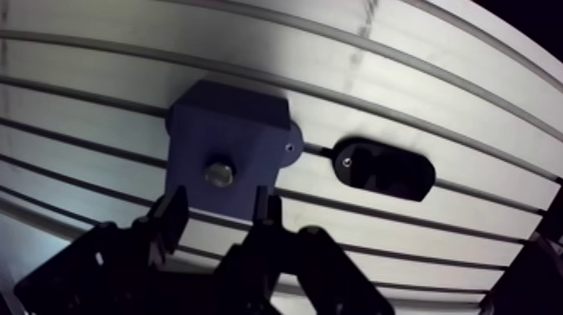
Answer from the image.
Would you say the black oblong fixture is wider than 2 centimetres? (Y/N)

Y

